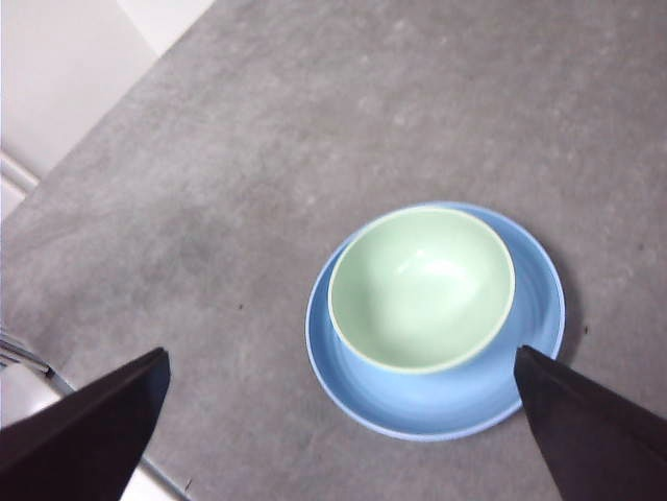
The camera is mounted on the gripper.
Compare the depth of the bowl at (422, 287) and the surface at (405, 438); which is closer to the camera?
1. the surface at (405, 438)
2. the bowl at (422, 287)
1. the surface at (405, 438)
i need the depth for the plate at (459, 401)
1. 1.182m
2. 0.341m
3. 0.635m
2. 0.341m
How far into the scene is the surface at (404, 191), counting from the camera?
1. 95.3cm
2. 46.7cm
2. 46.7cm
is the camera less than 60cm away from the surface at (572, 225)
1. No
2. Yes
2. Yes
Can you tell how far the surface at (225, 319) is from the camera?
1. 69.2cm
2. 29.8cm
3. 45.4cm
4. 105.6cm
3. 45.4cm
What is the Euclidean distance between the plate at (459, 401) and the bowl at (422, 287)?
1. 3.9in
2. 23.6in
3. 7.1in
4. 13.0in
1. 3.9in
